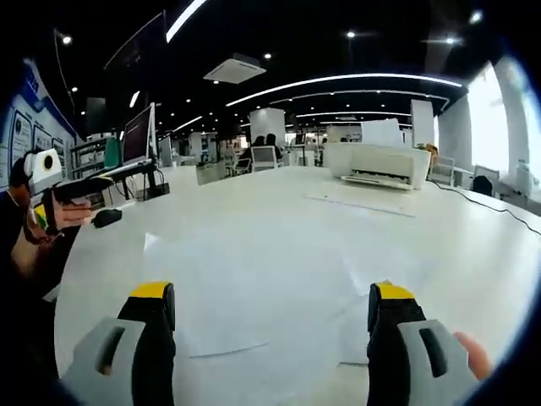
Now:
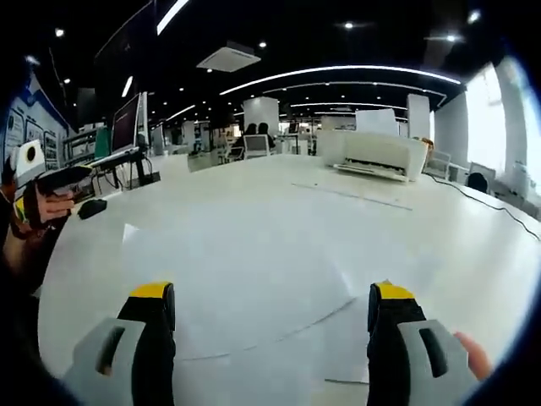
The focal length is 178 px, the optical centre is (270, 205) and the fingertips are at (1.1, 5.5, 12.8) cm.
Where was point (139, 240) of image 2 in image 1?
[155, 248]
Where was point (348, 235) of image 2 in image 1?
[356, 242]
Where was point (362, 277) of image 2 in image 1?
[367, 278]
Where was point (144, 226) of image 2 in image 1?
[159, 235]
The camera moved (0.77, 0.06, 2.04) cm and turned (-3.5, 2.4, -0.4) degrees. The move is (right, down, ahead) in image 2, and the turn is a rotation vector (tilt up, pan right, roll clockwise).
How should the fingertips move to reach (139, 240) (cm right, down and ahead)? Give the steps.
In image 1: (155, 248)
Lens distortion: too large to triangulate
Estimated depth ~ 20.3 cm
Right of the camera ~ -18.9 cm
Down from the camera ~ 5.1 cm
Offset = (right, down, depth) - fingertips = (-18.9, 5.1, 20.3) - (1.1, 5.5, 12.8) = (-20.0, -0.4, 7.5) cm
If I closed now, would that point be between the fingertips? no
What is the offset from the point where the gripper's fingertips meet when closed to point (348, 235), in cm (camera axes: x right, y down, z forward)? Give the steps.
In image 1: (356, 242)
Lens distortion: small
Without the rotation = (356, 242) rotated by (3.5, -2.4, 0.4) degrees = (346, 231)
Shift in y = 231 - 235 = -4 px, too small to triangulate
Estimated depth ~ 21.2 cm
Right of the camera ~ 10.0 cm
Down from the camera ~ 3.9 cm
Offset = (right, down, depth) - fingertips = (10.0, 3.9, 21.2) - (1.1, 5.5, 12.8) = (8.9, -1.6, 8.4) cm
If I closed now, would that point be between the fingertips? no
